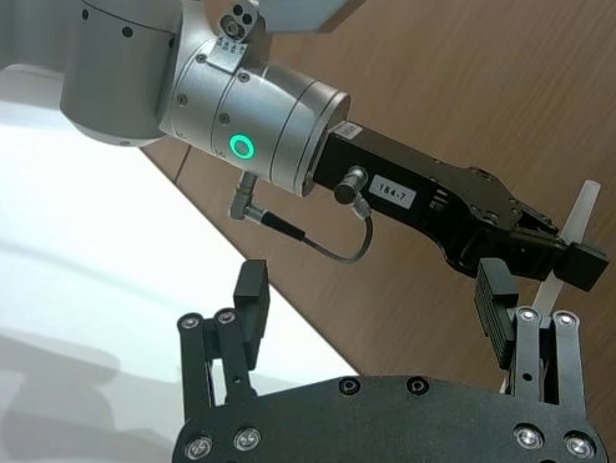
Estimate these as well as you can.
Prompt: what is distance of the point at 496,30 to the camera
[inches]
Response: I'd say 18.2 in.

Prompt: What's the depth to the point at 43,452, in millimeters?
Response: Its depth is about 343 mm.

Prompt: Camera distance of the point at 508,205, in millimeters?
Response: 236 mm, roughly.

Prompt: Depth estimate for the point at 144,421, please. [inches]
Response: 15.7 in, roughly.

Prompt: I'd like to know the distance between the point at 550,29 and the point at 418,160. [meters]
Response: ~0.298 m

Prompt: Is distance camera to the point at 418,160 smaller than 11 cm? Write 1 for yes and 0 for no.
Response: 0

